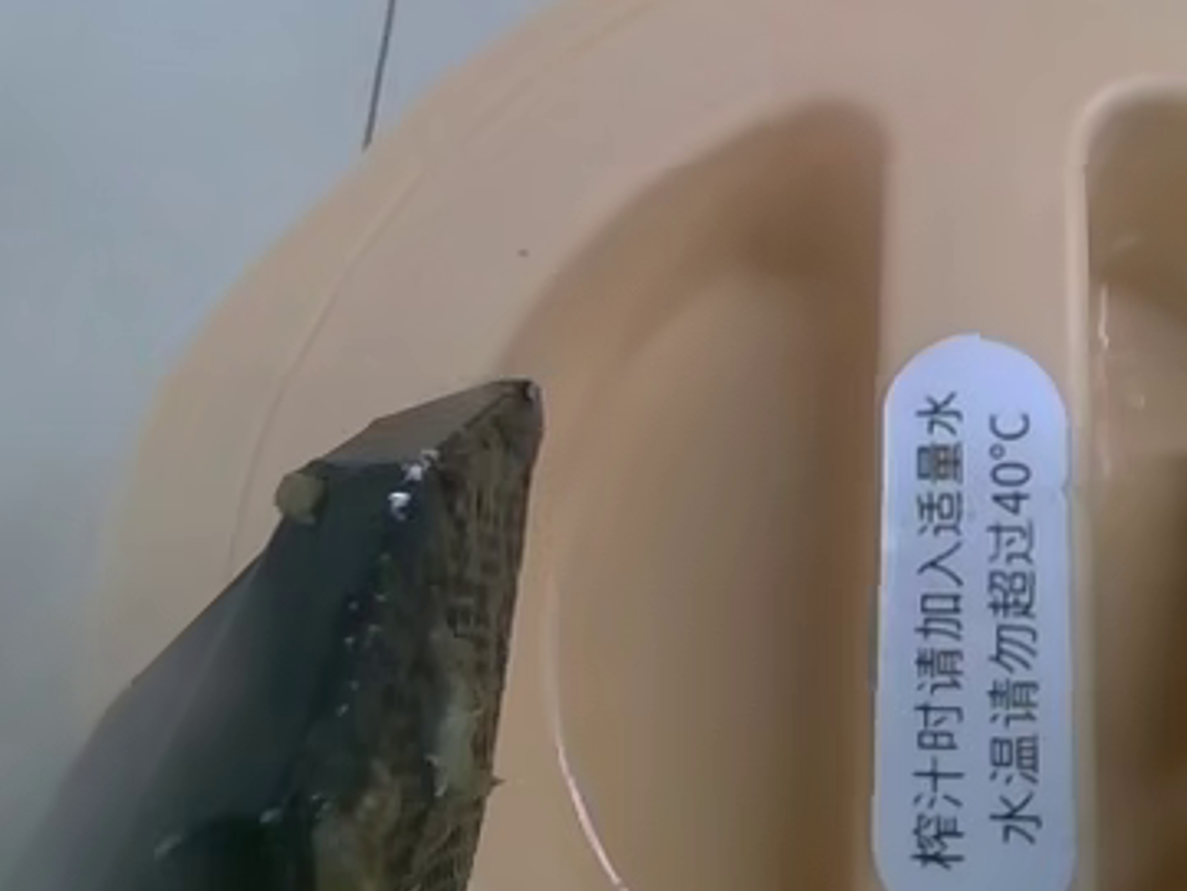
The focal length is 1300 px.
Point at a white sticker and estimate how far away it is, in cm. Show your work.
Pixel: (974, 642)
Endpoints: (879, 642), (1070, 642)
Size in the image = 1070 − 879 = 191 px
Actual size ≈ 1.3 cm
Depth = focal length × actual size ÷ size in the image = 1300 × 1.3 ÷ 191 = 8.8 cm
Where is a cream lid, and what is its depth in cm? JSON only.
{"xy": [1037, 517], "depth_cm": 9.0}
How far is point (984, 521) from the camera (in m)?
0.09
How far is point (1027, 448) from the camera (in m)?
0.09
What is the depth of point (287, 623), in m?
0.07
